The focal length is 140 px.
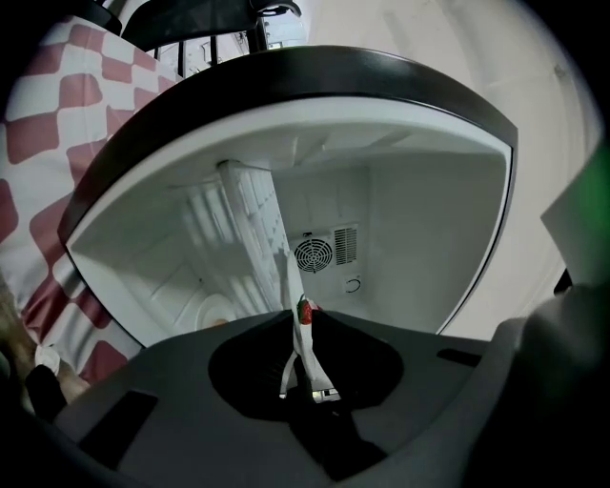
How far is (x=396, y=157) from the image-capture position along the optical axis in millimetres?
162

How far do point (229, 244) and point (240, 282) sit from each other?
0.103 m

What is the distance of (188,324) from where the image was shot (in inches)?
7.83

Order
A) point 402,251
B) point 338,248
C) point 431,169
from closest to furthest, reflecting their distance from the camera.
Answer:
1. point 431,169
2. point 402,251
3. point 338,248

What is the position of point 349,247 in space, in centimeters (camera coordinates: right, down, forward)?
(9.3, 1.0, 29.7)

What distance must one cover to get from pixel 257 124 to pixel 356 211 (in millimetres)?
251

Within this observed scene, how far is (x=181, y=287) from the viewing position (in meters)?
0.211

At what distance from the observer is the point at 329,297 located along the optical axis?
0.366 metres

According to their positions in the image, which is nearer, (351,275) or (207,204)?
(207,204)

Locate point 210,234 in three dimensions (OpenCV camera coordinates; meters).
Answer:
(-0.191, -0.016, 0.259)

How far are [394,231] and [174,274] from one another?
1.262 feet

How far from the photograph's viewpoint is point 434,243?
138mm

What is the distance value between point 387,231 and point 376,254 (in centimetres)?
6.4

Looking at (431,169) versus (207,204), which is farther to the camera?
(207,204)

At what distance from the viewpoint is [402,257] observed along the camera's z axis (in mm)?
202

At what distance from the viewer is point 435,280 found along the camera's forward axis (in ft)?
0.465

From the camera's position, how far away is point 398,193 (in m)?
0.182

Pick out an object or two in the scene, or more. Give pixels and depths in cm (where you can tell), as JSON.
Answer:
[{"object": "round fan grille", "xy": [315, 254], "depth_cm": 28.9}, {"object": "red strawberry", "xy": [302, 310]}, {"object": "white wire shelf", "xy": [250, 230]}]
